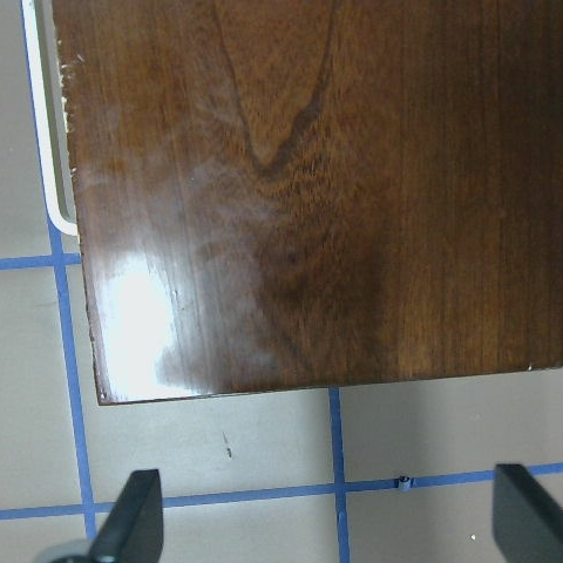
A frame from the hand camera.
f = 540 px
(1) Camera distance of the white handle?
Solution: 32.3 centimetres
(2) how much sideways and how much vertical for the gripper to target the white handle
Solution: Left by 15.4 centimetres, up by 13.5 centimetres
